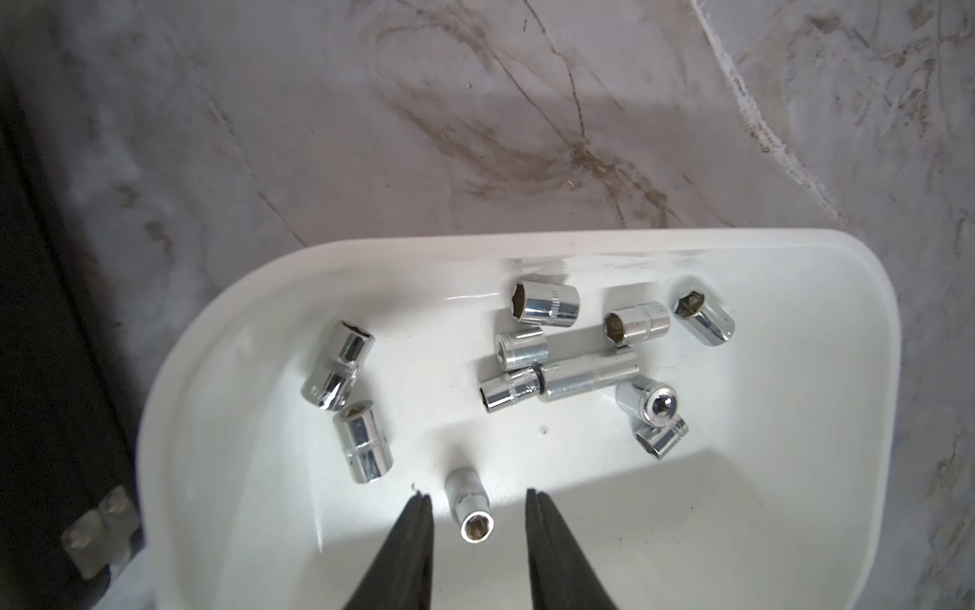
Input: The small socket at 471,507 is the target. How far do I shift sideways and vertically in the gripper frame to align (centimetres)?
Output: Left by 0.4 centimetres; down by 3.4 centimetres.
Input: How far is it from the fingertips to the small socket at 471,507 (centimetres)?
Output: About 4.3 centimetres.
